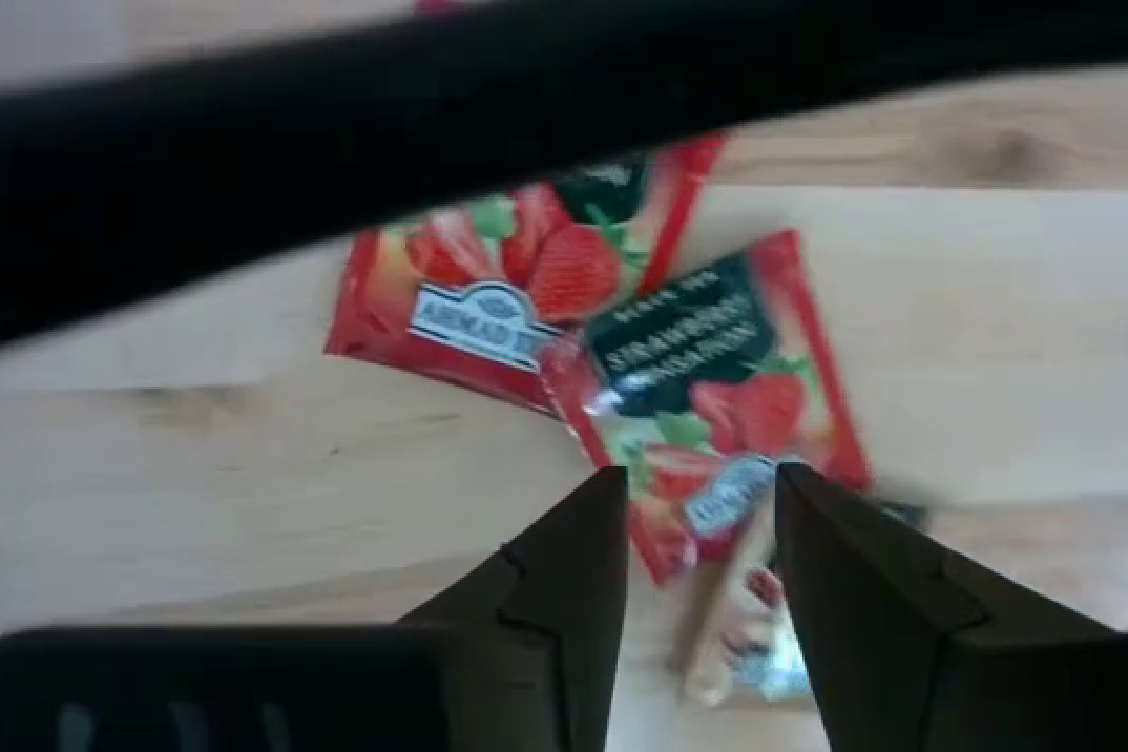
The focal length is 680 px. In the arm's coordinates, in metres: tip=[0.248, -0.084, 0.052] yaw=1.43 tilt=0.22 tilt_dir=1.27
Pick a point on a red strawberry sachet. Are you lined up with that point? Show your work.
Red strawberry sachet: pixel (694, 385)
Going straight down, the gripper lands at: (632, 366)
Gap right in the image ≈ 0.015 m
Gap up in the image ≈ -0.006 m
Image right, in the arm's axes = (cos(yaw), sin(yaw)) = (cos(1.43), sin(1.43)) = (0.140, 0.990)
Image up, in the arm's axes = (-sin(yaw), cos(yaw)) = (-0.990, 0.140)
Move = gap right × image right + gap up × image up = 0.015 × (0.140, 0.990) + (-0.006) × (-0.990, 0.140) = (0.008, 0.014) m
Goal = tip + move = (0.248, -0.084) + (0.008, 0.014) = (0.256, -0.070) m
Length of the move = √(0.008² + 0.014²) = 0.016 m
Lined up (within 0.02 m)? 0.016 < 0.02, so yes
